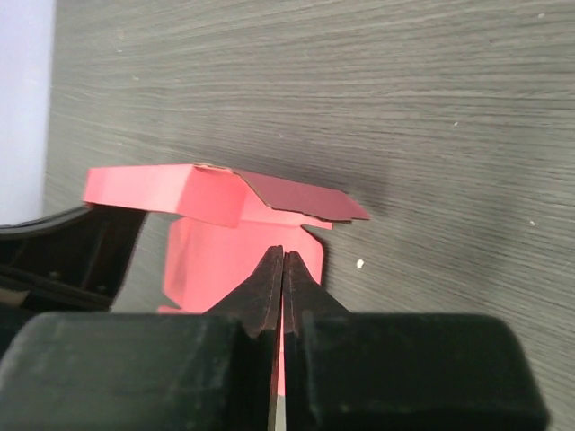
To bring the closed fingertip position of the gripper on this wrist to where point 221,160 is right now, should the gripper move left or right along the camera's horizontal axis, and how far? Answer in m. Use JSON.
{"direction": "left", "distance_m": 0.048}

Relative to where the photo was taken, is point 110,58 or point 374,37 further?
point 110,58

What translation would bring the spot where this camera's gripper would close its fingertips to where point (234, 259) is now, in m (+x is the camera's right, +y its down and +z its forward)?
(-0.036, 0.015, 0.107)

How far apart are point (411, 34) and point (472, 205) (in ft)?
0.289

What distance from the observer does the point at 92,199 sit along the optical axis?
223 mm

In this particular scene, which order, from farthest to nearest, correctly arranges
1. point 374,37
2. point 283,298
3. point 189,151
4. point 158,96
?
point 158,96
point 189,151
point 374,37
point 283,298

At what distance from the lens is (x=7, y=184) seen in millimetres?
579

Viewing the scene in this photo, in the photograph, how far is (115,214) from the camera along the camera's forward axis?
23.8cm

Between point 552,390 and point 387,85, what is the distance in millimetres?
151

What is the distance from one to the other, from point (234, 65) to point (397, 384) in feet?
0.863

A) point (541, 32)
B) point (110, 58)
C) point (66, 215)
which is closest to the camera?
point (541, 32)

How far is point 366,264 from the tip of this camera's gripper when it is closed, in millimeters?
59

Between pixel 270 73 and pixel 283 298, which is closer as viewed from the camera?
pixel 283 298

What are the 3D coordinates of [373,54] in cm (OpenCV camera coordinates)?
(4.5, -8.5, 18.4)

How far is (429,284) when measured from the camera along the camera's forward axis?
0.166 meters

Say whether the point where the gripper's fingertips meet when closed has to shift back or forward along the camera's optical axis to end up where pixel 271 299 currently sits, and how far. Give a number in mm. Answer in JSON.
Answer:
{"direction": "back", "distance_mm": 58}

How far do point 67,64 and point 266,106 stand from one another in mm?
407

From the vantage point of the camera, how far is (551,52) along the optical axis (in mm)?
135

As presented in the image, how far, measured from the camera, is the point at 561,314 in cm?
13.4

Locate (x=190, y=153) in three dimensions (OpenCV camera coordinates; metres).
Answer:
(-0.083, -0.052, 0.295)

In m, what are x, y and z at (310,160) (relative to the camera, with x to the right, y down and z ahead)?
(0.013, -0.033, 0.212)

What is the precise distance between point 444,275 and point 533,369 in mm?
48

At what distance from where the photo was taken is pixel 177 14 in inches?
12.03

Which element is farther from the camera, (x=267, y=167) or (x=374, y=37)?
(x=267, y=167)

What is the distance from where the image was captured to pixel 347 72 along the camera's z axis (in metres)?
0.195

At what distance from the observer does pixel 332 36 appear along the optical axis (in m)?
0.201

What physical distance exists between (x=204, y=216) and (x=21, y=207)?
2.031 feet
